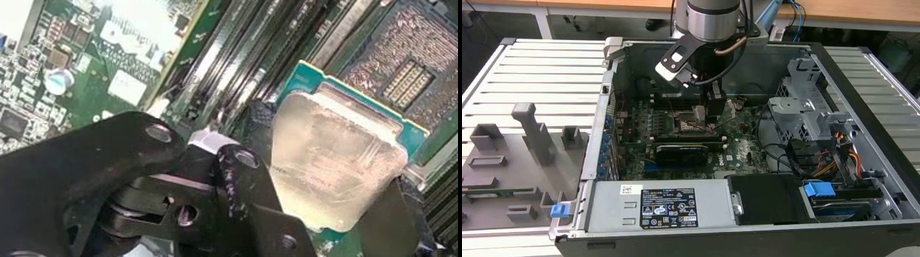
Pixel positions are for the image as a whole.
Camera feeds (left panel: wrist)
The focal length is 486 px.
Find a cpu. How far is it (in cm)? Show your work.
Position in the image: (338, 147)
Opposite edges: (272, 123), (382, 187)
Size in the image = √((382 - 272)² + (187 - 123)²) = 127 px
Physical size ≈ 4.0 cm
Distance from the camera = focal length × physical size / size in the image = 486 × 4.0 / 127 = 15.3 cm
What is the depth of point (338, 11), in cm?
18.2
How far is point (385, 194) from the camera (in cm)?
15.1
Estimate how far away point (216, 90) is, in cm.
19.9
